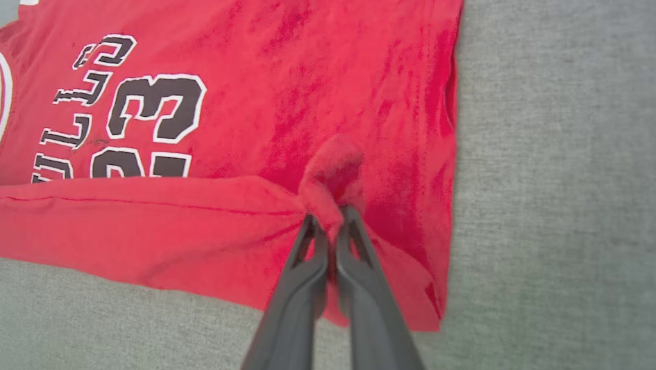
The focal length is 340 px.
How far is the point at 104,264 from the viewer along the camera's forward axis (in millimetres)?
195

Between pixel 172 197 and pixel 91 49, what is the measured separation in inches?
7.43

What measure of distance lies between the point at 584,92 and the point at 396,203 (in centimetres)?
8.3

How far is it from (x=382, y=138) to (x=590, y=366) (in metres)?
0.112

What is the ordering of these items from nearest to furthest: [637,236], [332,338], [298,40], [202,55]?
[637,236] → [332,338] → [298,40] → [202,55]

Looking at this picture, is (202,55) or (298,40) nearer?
(298,40)

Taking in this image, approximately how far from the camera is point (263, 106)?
174mm

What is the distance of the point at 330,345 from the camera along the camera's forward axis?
14.3 centimetres

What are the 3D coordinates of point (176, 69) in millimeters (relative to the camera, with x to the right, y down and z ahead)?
(-95, -72, 212)

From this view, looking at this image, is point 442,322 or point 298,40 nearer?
point 442,322

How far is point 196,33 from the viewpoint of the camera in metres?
0.208

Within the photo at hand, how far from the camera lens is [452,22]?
14.3 centimetres

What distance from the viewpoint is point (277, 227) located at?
0.143 m

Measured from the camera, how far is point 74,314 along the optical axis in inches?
8.31

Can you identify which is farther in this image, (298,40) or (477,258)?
(298,40)

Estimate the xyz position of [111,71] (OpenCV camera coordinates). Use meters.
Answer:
(-0.156, -0.081, 0.242)

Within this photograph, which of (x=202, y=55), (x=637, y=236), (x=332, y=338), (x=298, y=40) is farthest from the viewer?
(x=202, y=55)

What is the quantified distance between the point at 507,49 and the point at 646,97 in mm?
53

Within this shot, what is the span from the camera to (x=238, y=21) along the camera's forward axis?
0.193 meters

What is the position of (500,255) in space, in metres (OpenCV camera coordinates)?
(0.065, 0.026, 0.125)

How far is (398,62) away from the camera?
15.2 cm

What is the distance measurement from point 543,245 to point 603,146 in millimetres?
42
